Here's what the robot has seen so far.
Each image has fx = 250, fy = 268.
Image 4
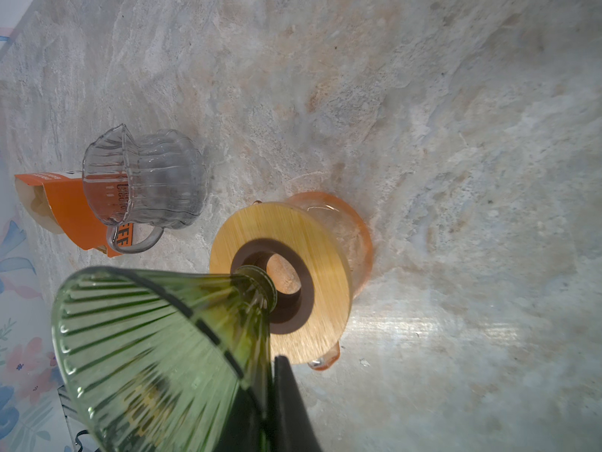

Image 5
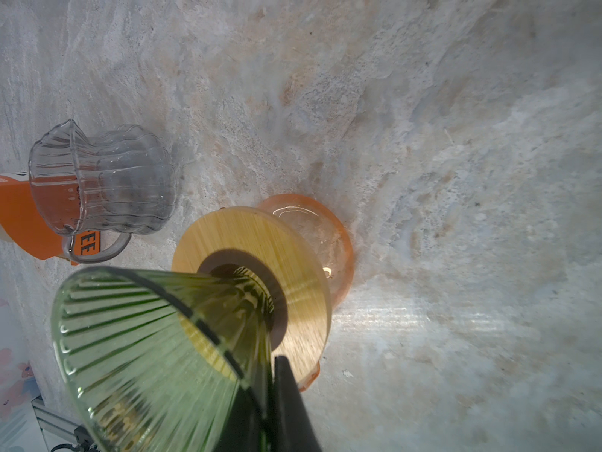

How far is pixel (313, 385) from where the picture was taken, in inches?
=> 10.1
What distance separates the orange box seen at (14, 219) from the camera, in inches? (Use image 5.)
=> 8.5
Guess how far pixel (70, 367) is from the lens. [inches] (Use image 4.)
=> 3.6
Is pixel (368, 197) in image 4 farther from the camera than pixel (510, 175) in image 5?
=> Yes.
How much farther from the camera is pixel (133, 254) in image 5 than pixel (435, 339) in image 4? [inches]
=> 3.0
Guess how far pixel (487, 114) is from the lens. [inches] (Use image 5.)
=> 6.8
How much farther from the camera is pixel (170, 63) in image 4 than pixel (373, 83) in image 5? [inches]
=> 3.6
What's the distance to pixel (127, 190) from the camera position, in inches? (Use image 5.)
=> 8.2
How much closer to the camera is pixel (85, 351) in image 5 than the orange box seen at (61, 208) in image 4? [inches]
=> 6.1
